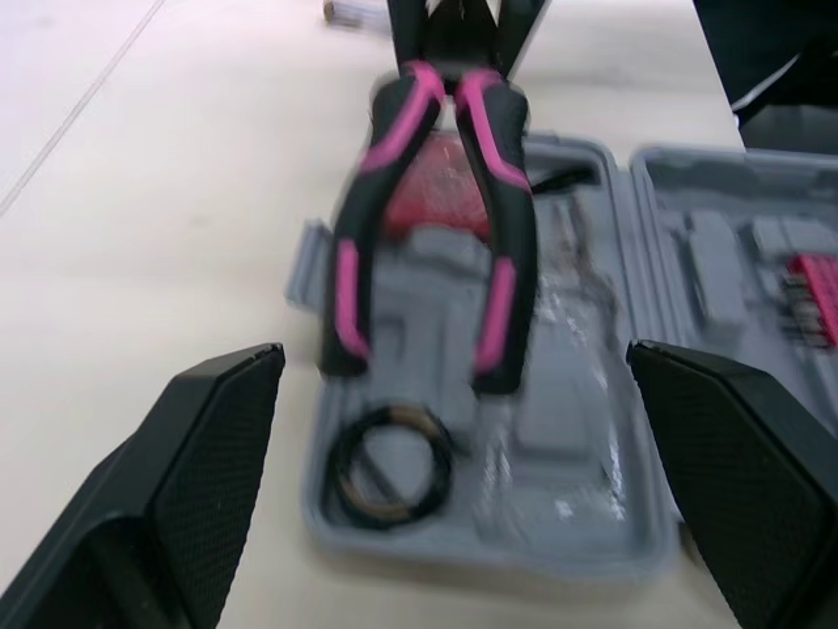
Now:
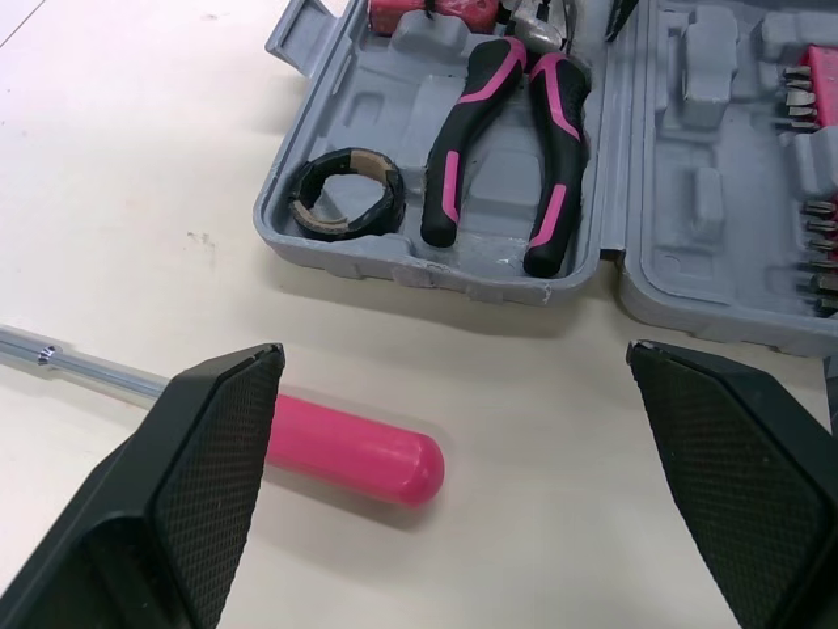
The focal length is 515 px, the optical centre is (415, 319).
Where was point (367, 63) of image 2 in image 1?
[382, 281]
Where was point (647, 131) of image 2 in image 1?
hidden
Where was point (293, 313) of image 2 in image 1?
[350, 603]
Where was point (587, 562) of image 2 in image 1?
out of view
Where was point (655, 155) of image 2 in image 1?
hidden
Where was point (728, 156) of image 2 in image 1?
hidden
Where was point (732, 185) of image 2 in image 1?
hidden
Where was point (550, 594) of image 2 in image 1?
out of view
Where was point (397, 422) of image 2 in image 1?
out of view
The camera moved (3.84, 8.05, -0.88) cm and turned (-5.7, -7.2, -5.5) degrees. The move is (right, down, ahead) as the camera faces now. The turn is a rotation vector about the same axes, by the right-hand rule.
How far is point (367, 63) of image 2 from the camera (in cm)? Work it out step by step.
In image 1: (382, 281)
Lens distortion: small
Without the rotation = (382, 281) rotated by (5.7, 7.2, 5.5) degrees = (453, 229)
Parallax in y = 229 − 63 = 166 px
Pixels from centre = 229 − 319 = -90 px
Depth = (focal length × move down − pixels from centre × move ahead) / parallax = (515 × 8.05 − (-90) × (-0.88)) / 166 = (4145.75 − 79.2) / 166 = 4066.55 / 166 = 24.5 cm
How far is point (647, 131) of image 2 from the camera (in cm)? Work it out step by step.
In image 1: hidden, so can't triangulate
Depth ≈ 19.2 cm
